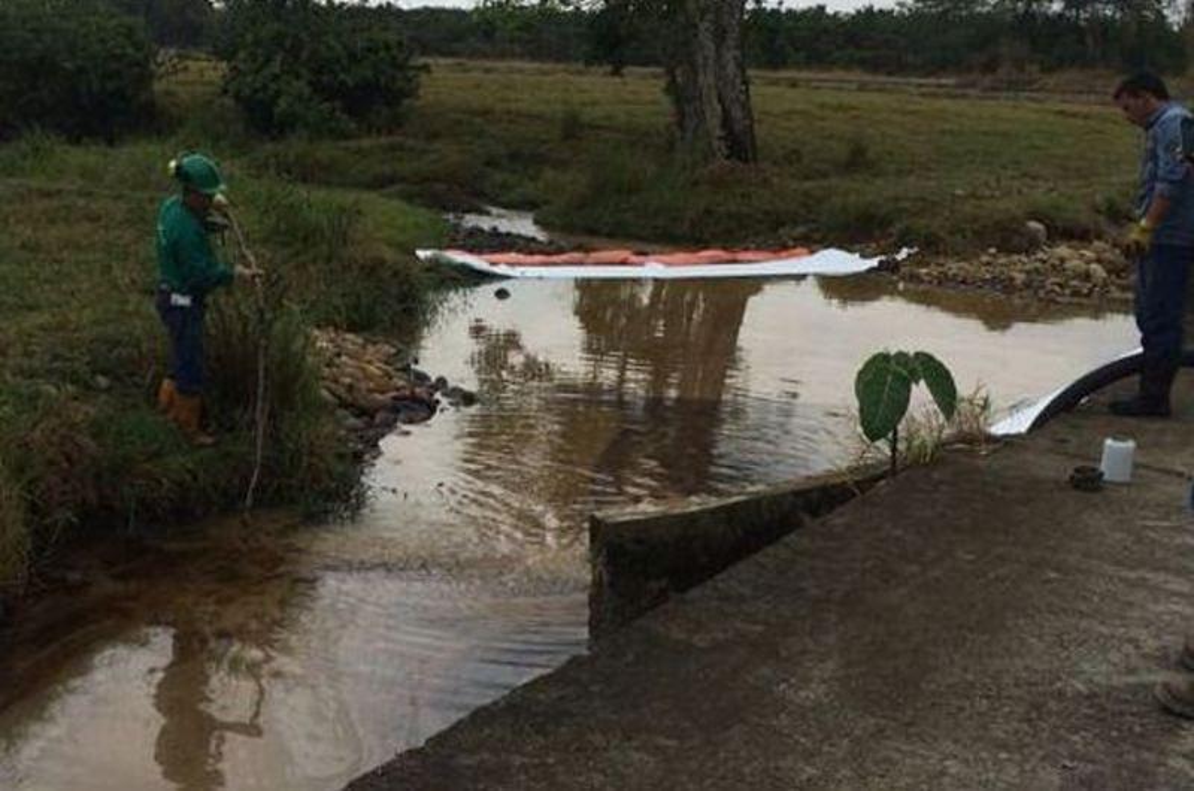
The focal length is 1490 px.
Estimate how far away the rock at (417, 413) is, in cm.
1041.4
